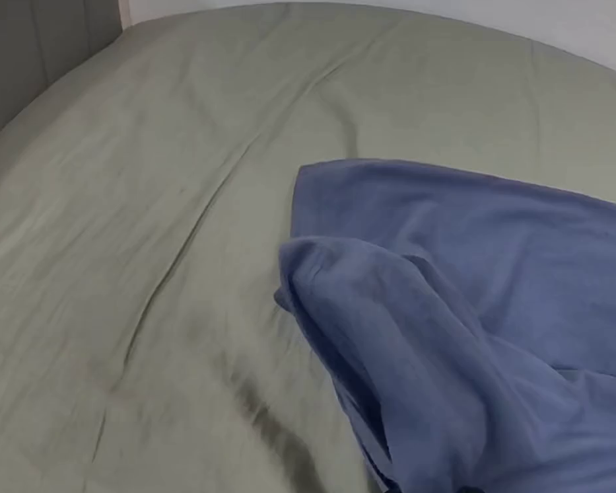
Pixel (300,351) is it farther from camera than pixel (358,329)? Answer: yes
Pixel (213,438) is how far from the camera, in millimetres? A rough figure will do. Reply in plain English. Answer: Along the camera's viewing axis, pixel (213,438) is 180 millimetres out.
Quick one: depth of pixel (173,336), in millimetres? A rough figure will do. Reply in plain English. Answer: The z-distance from the camera to pixel (173,336) is 225 millimetres.
